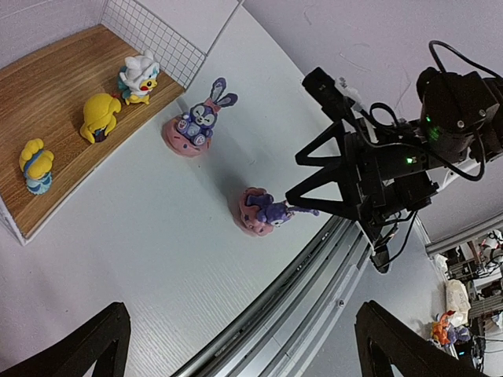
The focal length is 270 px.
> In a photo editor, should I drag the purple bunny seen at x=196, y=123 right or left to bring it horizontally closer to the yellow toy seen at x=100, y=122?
left
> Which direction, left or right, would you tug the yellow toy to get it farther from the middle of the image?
left
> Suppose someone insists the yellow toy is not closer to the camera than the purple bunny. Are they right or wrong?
wrong
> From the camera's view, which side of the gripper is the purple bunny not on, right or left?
right
